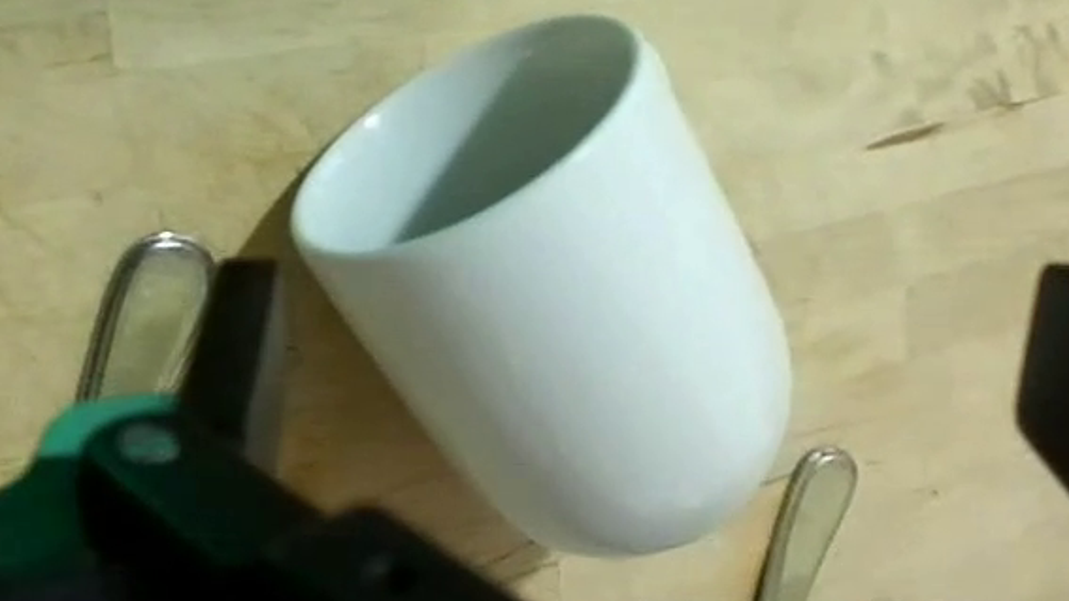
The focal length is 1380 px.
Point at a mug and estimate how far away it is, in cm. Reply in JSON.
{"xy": [515, 225], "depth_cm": 24.8}
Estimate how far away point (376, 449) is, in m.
0.328
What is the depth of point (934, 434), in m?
0.422
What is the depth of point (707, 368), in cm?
27.3
